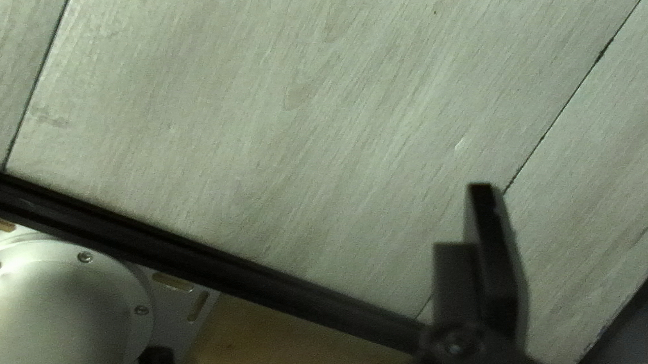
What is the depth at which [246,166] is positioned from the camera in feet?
1.543

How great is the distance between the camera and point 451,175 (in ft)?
1.586

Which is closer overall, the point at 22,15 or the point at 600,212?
the point at 22,15

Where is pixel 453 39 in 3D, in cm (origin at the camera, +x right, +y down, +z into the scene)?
(8.3, -9.1, 43.6)

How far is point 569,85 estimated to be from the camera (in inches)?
17.97

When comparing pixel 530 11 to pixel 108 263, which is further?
pixel 108 263

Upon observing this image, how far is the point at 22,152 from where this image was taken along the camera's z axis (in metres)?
0.456

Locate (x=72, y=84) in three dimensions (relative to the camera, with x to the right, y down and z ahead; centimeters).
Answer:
(-14.7, -5.7, 43.7)

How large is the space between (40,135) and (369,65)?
8.12 inches

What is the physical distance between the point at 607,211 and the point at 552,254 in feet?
0.178

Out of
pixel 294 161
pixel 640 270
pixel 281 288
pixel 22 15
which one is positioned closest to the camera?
pixel 22 15

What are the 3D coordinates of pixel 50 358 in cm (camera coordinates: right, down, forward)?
(-14.7, 9.7, 39.6)

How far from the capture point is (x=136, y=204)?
1.569 ft

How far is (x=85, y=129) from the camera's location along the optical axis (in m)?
0.452

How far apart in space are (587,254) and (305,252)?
222mm

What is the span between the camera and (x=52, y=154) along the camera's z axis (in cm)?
45.8

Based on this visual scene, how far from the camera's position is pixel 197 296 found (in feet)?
1.669

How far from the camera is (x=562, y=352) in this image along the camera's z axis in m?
0.577

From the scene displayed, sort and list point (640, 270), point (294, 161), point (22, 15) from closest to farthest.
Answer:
point (22, 15) → point (294, 161) → point (640, 270)

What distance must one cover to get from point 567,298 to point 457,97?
0.211 meters

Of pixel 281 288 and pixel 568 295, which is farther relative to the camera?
pixel 568 295

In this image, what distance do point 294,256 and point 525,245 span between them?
17.6 centimetres

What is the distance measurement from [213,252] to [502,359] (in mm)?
412
